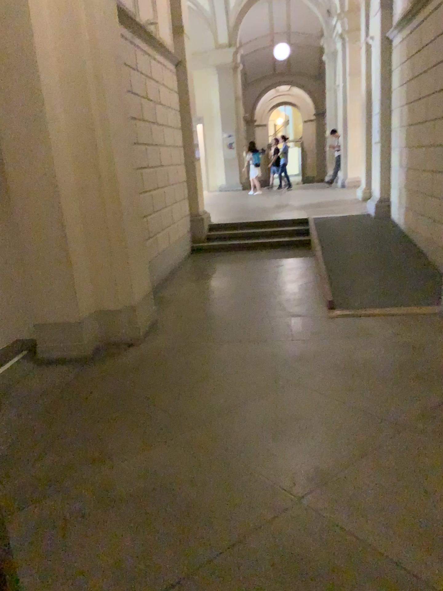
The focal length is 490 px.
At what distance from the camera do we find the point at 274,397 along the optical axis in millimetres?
3133

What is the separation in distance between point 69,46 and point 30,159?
0.87 meters

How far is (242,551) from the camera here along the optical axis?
1916 mm

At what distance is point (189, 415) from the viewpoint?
300 centimetres

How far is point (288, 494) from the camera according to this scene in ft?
7.31

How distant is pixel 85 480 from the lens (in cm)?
243

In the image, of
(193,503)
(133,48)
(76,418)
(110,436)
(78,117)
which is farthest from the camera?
(133,48)

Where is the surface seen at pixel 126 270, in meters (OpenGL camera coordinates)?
(-0.80, 0.16, -4.19)

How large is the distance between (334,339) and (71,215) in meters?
2.30

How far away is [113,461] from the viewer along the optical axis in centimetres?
257

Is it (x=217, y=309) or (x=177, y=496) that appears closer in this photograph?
(x=177, y=496)

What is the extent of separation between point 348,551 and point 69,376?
2.47m

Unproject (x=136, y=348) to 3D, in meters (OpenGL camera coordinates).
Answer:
(-0.71, -0.50, -4.14)

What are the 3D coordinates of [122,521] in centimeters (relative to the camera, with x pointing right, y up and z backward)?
(-43, -101, -213)

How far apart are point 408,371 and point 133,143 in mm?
3029

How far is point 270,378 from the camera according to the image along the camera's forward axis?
339 centimetres

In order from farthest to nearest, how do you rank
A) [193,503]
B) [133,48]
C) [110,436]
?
[133,48], [110,436], [193,503]

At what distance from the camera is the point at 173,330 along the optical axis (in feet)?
14.8

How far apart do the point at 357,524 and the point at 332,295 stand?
3101 millimetres

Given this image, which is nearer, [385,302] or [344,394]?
[344,394]

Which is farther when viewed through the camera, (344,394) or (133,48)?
(133,48)

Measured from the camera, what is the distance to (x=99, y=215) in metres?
3.99

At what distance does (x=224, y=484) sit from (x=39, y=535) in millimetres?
833
